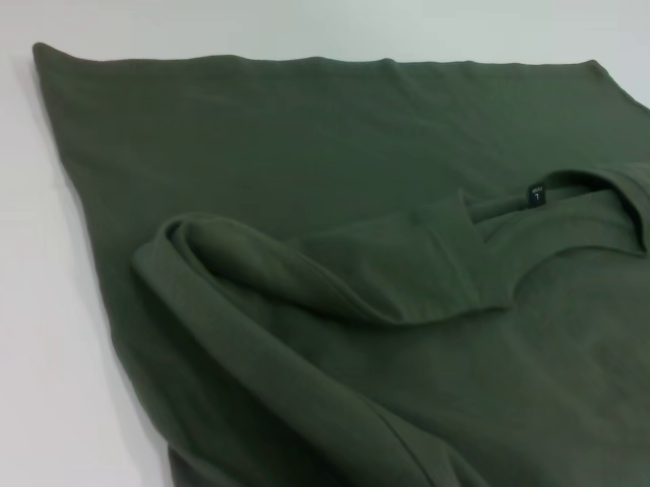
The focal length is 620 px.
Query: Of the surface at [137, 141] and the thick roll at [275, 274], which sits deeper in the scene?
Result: The surface at [137, 141].
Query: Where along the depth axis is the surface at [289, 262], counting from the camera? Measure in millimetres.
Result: Around 302 millimetres.
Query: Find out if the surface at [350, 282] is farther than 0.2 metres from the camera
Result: Yes.
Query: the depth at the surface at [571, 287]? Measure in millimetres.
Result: Around 358 millimetres.
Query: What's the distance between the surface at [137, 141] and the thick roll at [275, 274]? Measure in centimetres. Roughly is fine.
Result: Around 13 centimetres.
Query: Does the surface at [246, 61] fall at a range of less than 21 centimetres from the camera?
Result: No.
